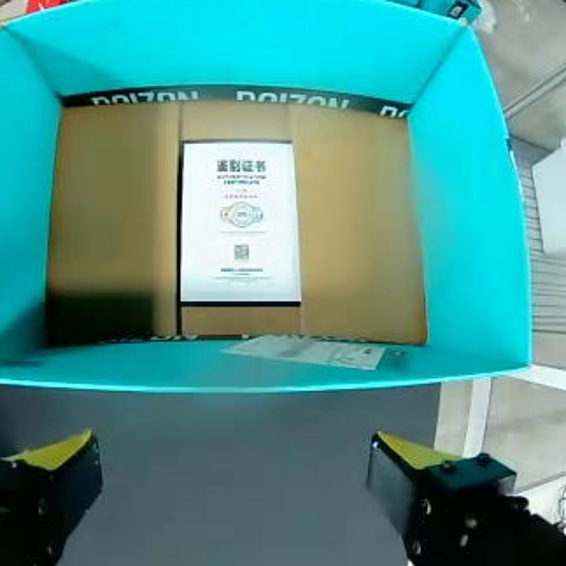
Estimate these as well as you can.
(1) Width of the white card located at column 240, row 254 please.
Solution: 4.4 in.
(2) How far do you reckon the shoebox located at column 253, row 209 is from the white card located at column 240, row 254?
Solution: 1.8 in.
